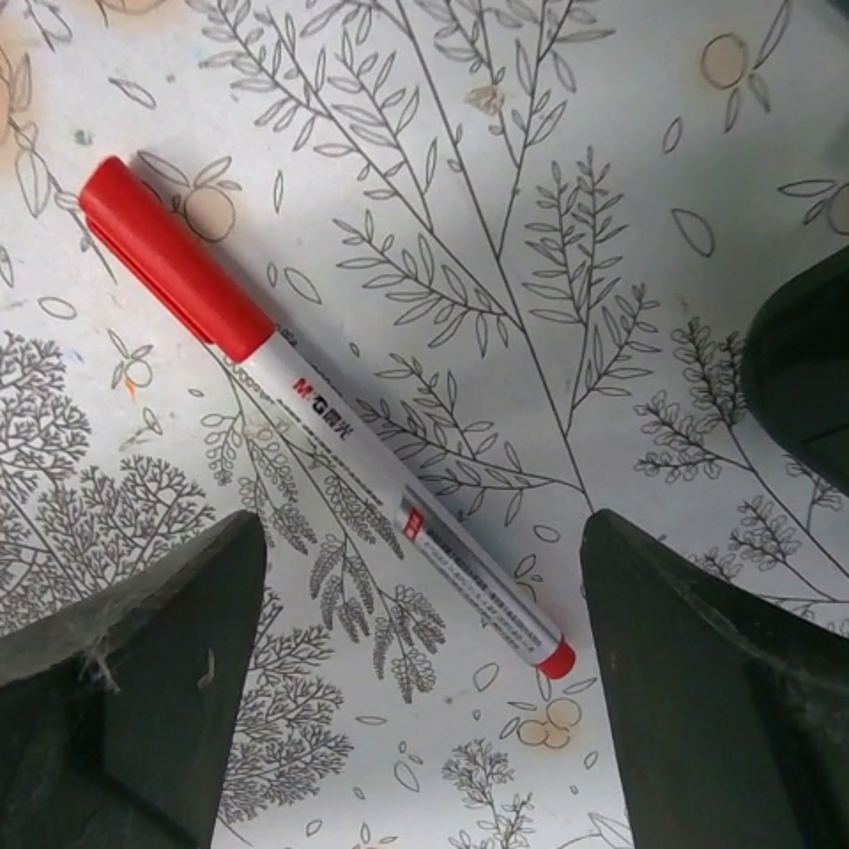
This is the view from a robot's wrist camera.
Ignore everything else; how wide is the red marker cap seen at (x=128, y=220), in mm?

~13 millimetres

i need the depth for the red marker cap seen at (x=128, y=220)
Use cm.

~13.6 centimetres

